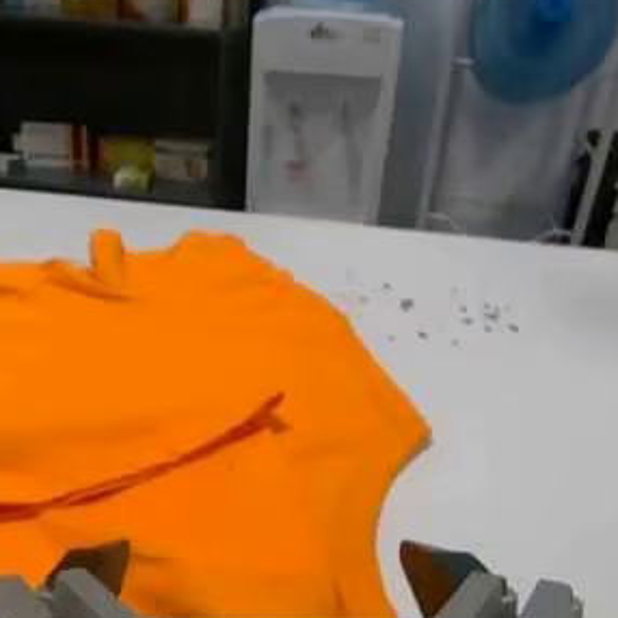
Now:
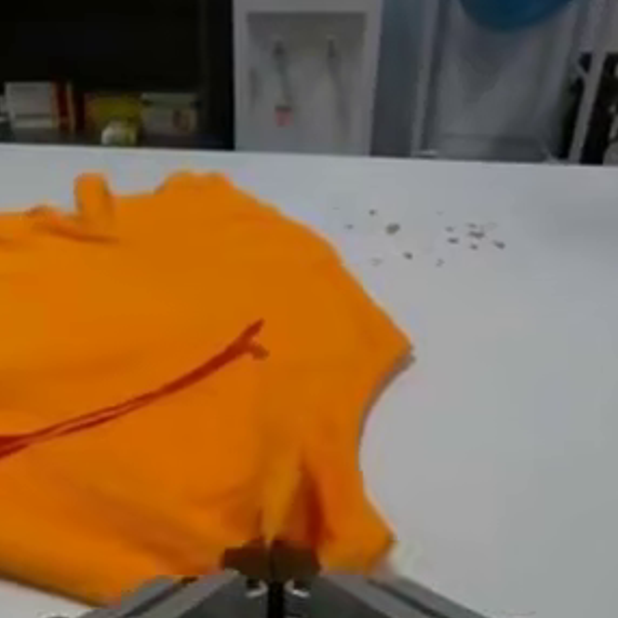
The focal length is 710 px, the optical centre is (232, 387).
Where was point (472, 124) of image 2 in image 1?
[480, 189]
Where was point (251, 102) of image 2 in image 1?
[264, 157]
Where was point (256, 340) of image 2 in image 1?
[276, 413]
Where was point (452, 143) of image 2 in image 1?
[460, 207]
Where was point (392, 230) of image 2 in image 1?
[406, 305]
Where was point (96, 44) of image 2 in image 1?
[114, 90]
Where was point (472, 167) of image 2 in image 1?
[486, 244]
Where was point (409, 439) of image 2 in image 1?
[423, 536]
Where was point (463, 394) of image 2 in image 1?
[479, 489]
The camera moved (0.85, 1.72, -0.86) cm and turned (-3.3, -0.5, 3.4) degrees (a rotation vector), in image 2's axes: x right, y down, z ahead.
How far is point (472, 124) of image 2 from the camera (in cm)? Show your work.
In image 1: (480, 189)
Lens distortion: small
Without the rotation = (480, 189) rotated by (3.3, 0.5, -3.4) degrees = (478, 129)
Shift in x = 478 - 472 = 6 px, too small to triangulate
Depth by eye: about 179.6 cm
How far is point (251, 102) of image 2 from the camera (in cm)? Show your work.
In image 1: (264, 157)
Lens distortion: small
Without the rotation = (264, 157) rotated by (3.3, 0.5, -3.4) degrees = (256, 109)
Shift in y = 109 - 102 = 7 px, too small to triangulate
Depth by eye: about 152.3 cm
